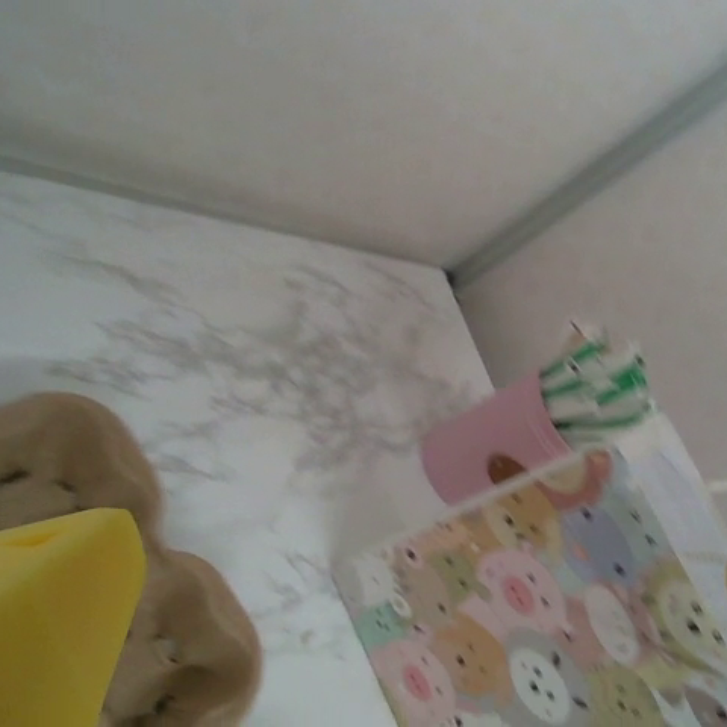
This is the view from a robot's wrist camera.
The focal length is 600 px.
* **required lateral move for the brown pulp cup carrier:** Left
* **forward TCP travel left to the brown pulp cup carrier:** 0.199 m
